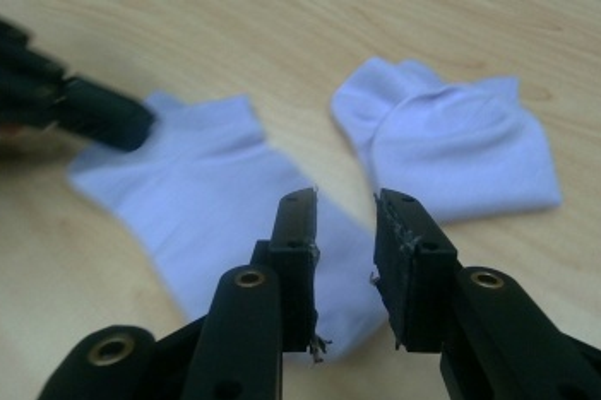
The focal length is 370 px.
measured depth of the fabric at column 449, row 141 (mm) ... 172
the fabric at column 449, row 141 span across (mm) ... 87
